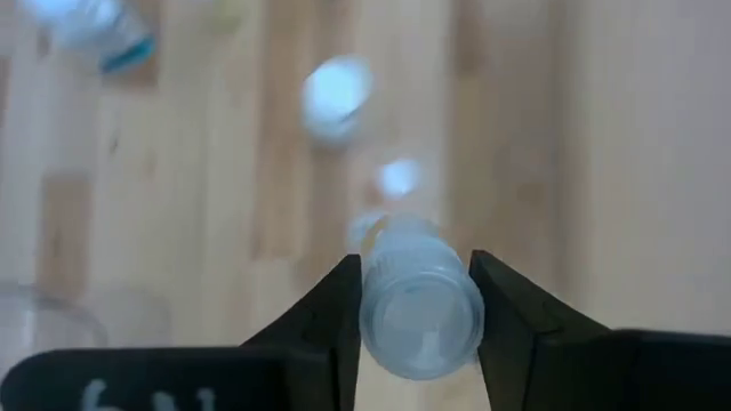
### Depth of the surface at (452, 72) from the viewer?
361 mm, roughly.

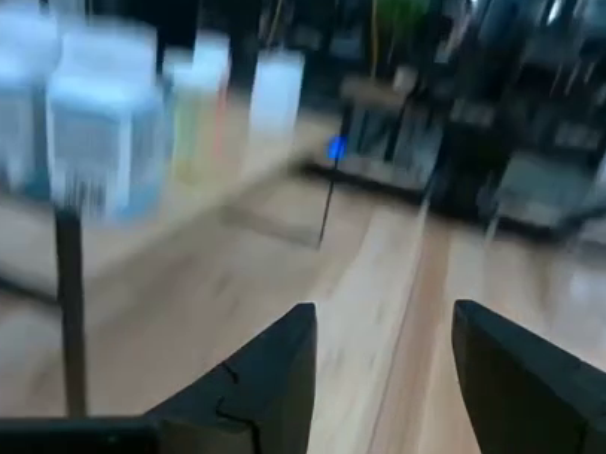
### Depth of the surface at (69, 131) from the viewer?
214 mm, roughly.

